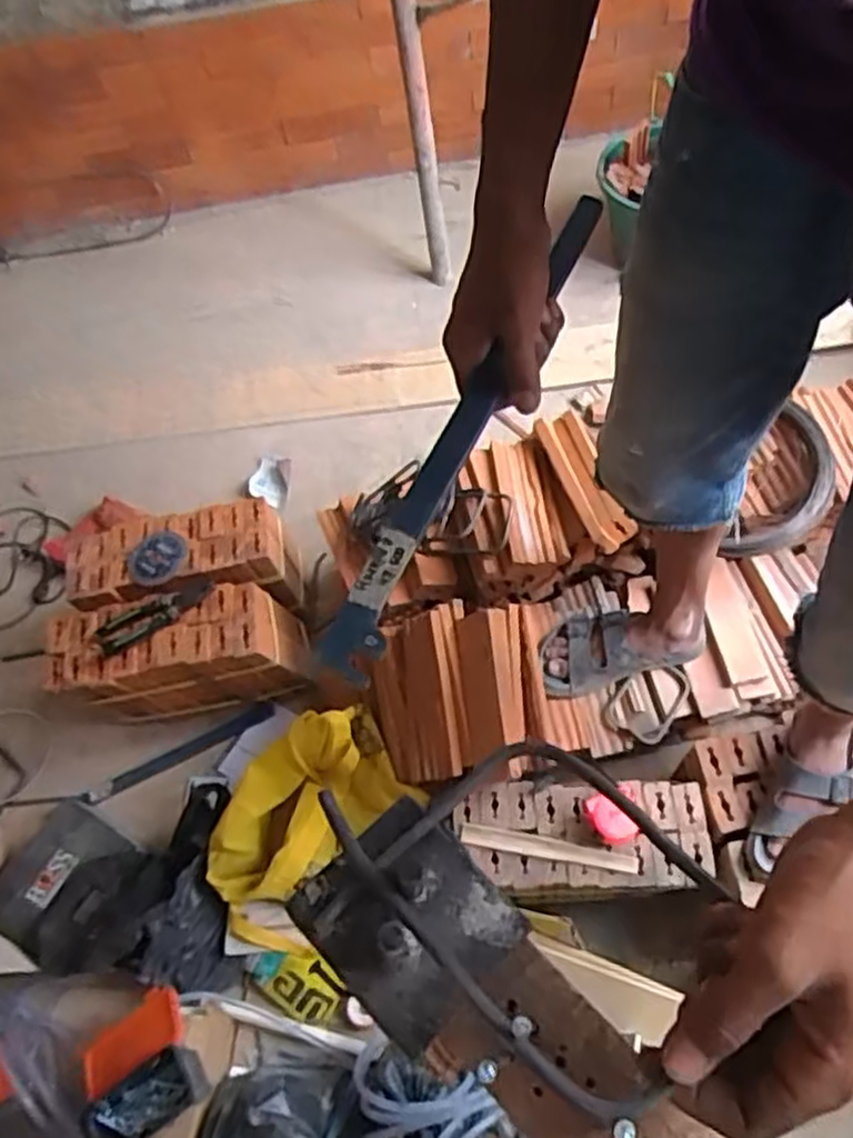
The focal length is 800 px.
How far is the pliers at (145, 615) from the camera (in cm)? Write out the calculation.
Edges: (95, 645), (212, 584)
True size across the view ≈ 20.8 cm
Size in the image = sqrt((212 - 95)^2 + (645 - 584)^2) = 132 px
Distance from the camera = focal length * true size / size in the image = 800 * 20.8 / 132 = 126.1 cm
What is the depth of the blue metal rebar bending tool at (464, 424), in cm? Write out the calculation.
Edges: (591, 195), (334, 672)
True size across the view ≈ 34.6 cm
Size in the image = sqrt((591 - 334)^2 + (672 - 195)^2) = 542 px
Distance from the camera = focal length * true size / size in the image = 800 * 34.6 / 542 = 51.1 cm
